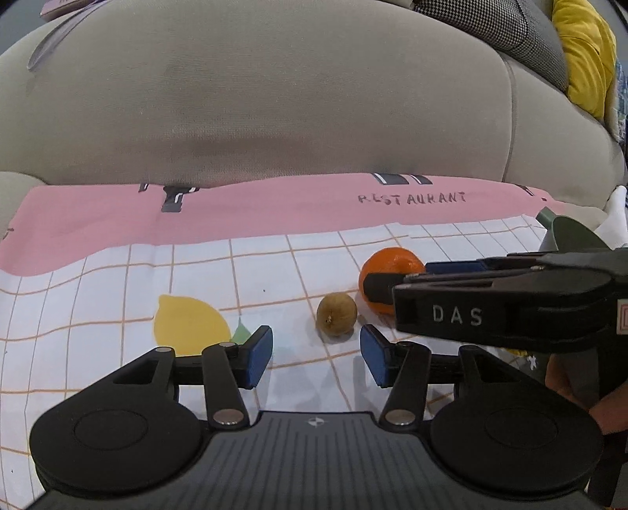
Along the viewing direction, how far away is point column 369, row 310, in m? 0.205 metres, roughly.
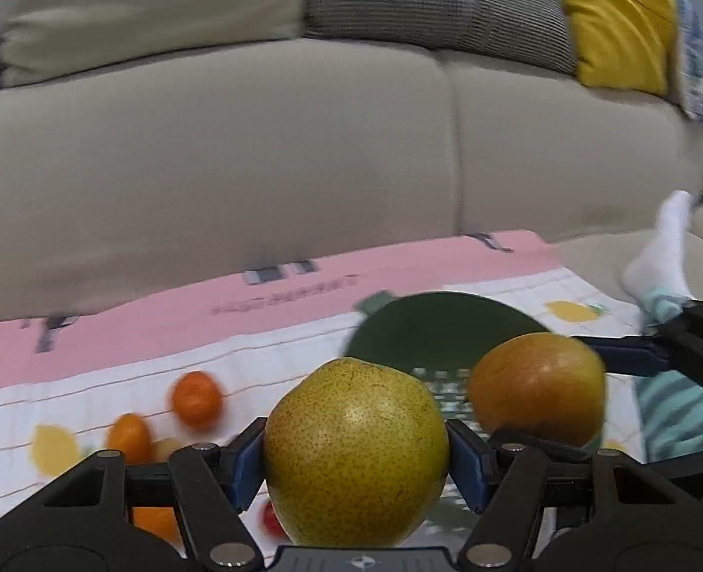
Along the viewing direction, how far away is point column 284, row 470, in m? 0.112 metres, roughly.
